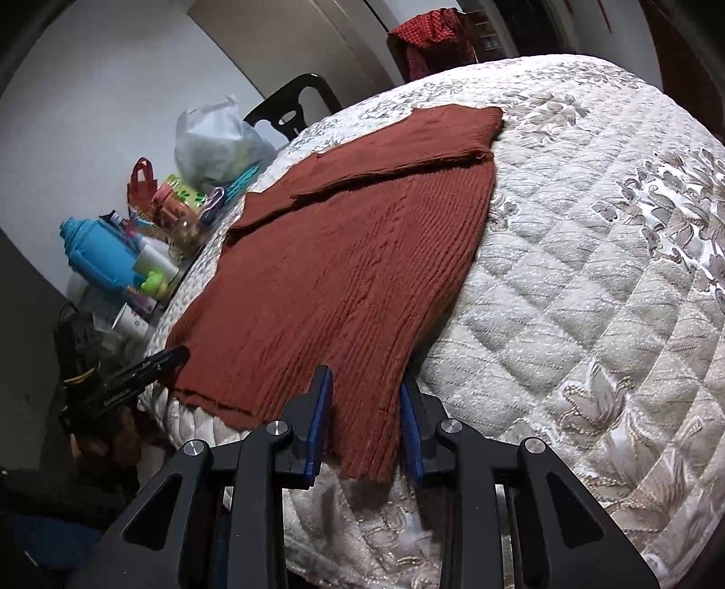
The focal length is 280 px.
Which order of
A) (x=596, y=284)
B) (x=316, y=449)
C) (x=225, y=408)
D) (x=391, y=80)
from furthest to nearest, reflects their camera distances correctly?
(x=391, y=80) > (x=225, y=408) > (x=596, y=284) > (x=316, y=449)

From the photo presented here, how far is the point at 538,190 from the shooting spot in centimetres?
14.4

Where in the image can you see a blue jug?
(98, 254)

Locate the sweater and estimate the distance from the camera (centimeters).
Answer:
(354, 254), 19.0 centimeters

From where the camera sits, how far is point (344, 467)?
103mm

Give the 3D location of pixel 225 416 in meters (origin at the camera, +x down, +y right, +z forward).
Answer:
(0.080, -0.096, 0.172)

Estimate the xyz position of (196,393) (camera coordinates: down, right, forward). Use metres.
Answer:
(0.078, -0.142, 0.203)

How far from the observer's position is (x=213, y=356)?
8.55 inches

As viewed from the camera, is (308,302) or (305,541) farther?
(308,302)

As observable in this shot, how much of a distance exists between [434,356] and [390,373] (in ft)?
0.081

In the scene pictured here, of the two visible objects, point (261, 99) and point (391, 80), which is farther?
point (261, 99)

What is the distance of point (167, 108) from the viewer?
70.8 centimetres

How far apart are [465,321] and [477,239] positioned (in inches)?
2.03

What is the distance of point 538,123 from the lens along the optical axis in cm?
18.2

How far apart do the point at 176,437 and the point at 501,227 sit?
1.032 ft

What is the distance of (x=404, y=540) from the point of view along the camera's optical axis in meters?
0.080

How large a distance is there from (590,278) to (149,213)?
0.995m

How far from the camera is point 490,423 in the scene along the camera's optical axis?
94 mm

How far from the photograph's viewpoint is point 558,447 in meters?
0.073
